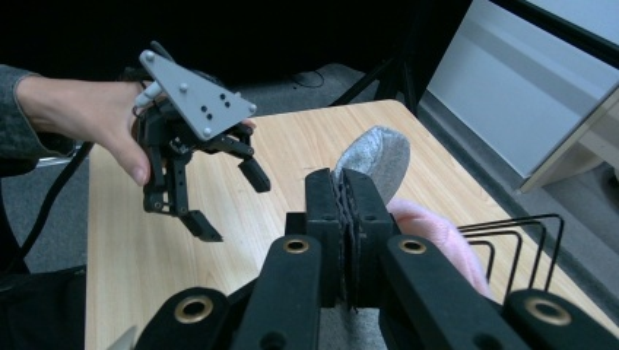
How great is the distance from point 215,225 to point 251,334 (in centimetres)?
40.1

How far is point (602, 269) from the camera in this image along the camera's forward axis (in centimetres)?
120.1

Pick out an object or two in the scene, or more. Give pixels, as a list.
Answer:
- fabric (375, 156)

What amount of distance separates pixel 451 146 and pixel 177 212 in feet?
5.17

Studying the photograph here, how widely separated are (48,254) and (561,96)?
6.138 feet

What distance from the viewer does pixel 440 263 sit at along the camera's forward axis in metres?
0.06

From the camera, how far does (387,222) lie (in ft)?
0.25

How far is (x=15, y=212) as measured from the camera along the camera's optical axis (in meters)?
1.06

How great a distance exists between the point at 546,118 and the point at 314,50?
1.07m

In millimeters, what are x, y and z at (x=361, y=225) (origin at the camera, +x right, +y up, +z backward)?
(13, -12, -76)

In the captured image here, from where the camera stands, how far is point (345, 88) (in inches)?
70.17

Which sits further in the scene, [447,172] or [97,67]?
[97,67]

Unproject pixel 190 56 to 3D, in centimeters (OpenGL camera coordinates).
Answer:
(-51.4, 51.6, -137.2)

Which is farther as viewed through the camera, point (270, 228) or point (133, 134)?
point (270, 228)

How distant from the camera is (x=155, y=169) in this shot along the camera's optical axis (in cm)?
26.0

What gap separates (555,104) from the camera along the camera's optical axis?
1.23m

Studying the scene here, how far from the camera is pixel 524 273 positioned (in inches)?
17.55

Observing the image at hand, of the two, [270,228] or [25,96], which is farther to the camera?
[270,228]
